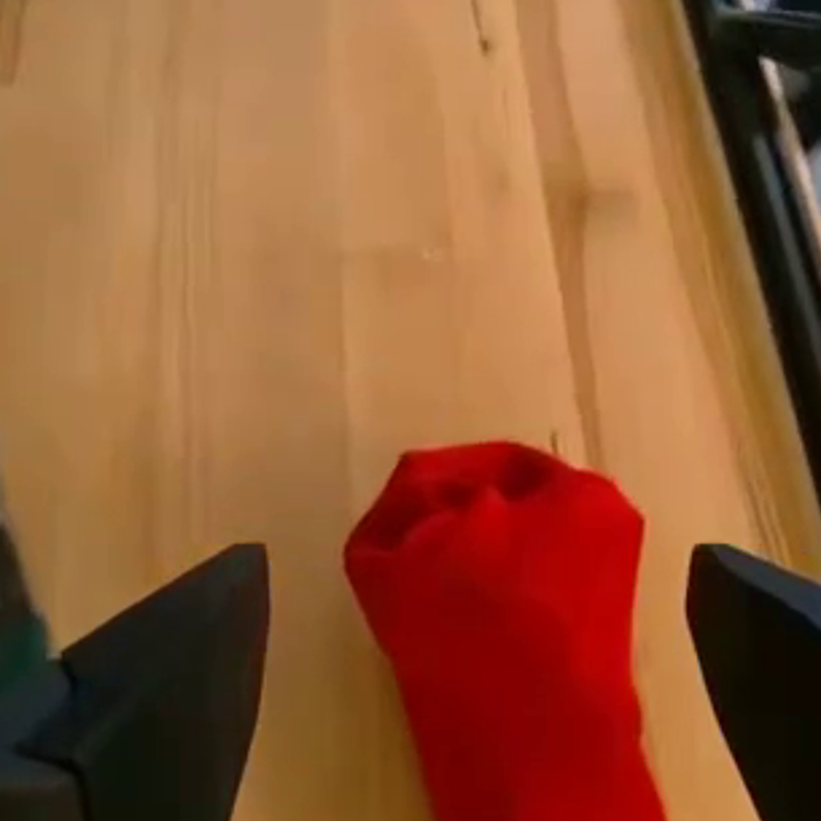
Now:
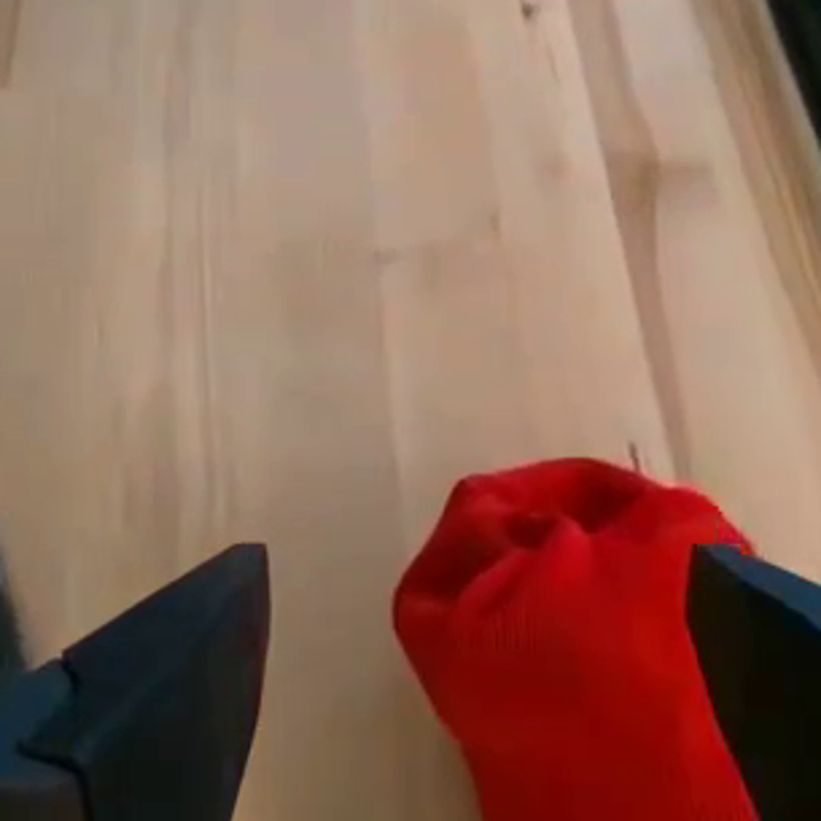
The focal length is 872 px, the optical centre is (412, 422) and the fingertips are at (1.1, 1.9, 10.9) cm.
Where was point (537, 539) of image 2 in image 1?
[466, 502]
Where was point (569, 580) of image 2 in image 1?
[490, 535]
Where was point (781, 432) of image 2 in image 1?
[680, 427]
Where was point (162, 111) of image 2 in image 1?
[153, 115]
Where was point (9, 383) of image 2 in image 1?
[12, 353]
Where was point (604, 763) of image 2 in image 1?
[511, 682]
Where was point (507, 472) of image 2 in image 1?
[444, 449]
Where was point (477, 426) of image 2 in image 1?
[420, 406]
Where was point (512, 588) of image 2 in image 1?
[444, 539]
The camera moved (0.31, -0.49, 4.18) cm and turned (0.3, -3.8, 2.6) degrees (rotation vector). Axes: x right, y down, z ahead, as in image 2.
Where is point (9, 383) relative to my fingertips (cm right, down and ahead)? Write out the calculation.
Match in image 1: (12, 353)
Lens distortion: small
Without the rotation = (12, 353) rotated by (-0.3, 3.8, -2.6) degrees = (78, 376)
Disparity in x = 78 − 9 = 69 px
Pixels from centre = 78 − 412 = -334 px
Depth = (focal length × move right − pixels from centre × move ahead) ÷ disparity = (872 × 0.31 − (-334) × 4.18) ÷ 69 = (270.32 − (-1396.12)) ÷ 69 = 1666.44 ÷ 69 = 24.2 cm
Right of the camera = (x − centre x) × depth ÷ focal length = (9 − 412) × 24.2 ÷ 872 = -11.2 cm
Down from the camera = (y − centre y) × depth ÷ focal length = (383 − 422) × 24.2 ÷ 872 = -1.1 cm
From the fingertips = (right, down, depth) − fingertips = (-11.2, -1.1, 24.2) − (1.1, 1.9, 10.9) = (-12.3, -3.0, 13.3) cm
If I closed now, would that point be between the fingertips? no
